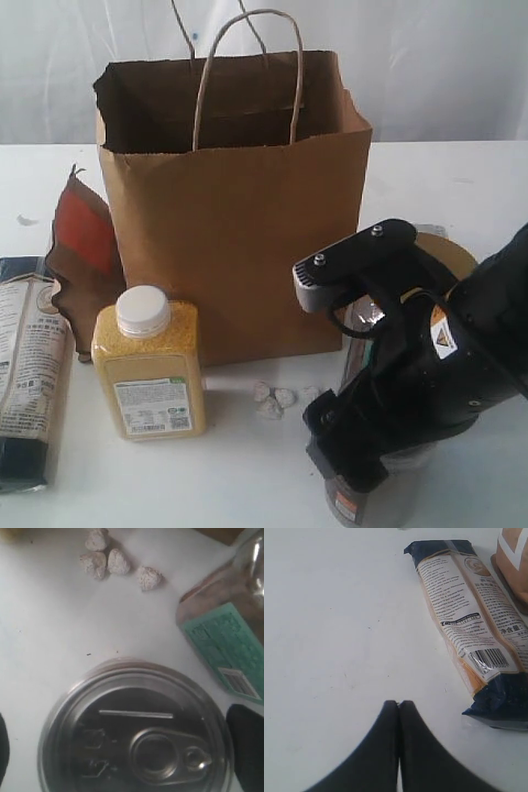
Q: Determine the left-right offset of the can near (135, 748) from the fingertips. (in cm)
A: For the can near (135, 748): 0.9 centimetres to the right.
